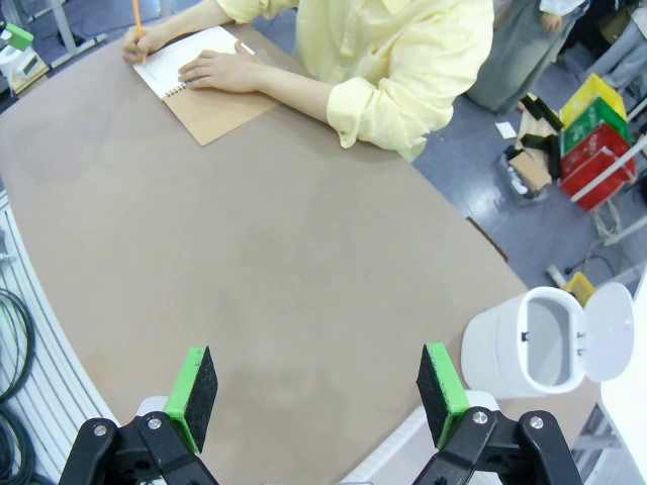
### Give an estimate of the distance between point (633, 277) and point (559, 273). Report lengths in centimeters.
Straight line: 43.4 centimeters.

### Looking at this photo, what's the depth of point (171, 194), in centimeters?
I'd estimate 51.3 centimeters.

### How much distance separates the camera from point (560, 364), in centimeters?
The depth is 42.2 centimeters.

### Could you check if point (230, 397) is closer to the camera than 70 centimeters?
yes

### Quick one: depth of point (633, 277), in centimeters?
Point (633, 277) sits about 123.8 centimeters away.

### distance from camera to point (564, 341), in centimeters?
Depth: 42.5 centimeters.

